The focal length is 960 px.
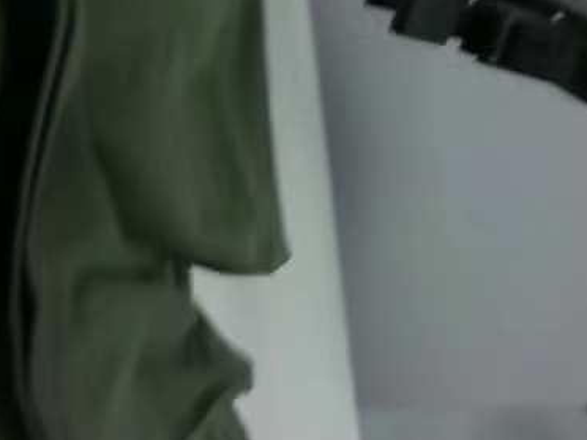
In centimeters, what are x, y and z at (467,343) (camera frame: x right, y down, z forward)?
(13.8, 9.8, 77.4)

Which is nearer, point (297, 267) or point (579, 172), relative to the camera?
point (297, 267)

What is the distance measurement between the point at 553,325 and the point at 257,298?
0.312m

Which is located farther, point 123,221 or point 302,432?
point 302,432

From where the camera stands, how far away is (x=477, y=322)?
771mm

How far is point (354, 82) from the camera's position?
77.8cm

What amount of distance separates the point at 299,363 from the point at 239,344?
0.117 metres

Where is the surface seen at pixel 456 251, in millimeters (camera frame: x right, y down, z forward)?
(128, 25, 769)

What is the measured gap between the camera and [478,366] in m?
0.775

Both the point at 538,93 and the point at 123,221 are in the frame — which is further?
the point at 538,93

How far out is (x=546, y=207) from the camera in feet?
2.460

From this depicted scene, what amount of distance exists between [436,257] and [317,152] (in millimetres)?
133

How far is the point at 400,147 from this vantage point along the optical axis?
0.773 metres

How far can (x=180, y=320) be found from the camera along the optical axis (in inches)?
14.46

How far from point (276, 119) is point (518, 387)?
1.016 feet

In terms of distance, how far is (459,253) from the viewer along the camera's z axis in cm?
76.8

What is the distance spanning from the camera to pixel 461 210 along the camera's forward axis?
30.13 inches

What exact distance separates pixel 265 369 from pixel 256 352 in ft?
0.059

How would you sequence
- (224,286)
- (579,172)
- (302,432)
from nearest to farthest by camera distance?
(224,286), (302,432), (579,172)

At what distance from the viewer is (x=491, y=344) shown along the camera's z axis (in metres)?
0.770

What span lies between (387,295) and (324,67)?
193 mm

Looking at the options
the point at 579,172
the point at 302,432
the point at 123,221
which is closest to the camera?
the point at 123,221

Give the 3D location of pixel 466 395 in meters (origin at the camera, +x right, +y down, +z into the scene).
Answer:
(0.138, 0.141, 0.782)
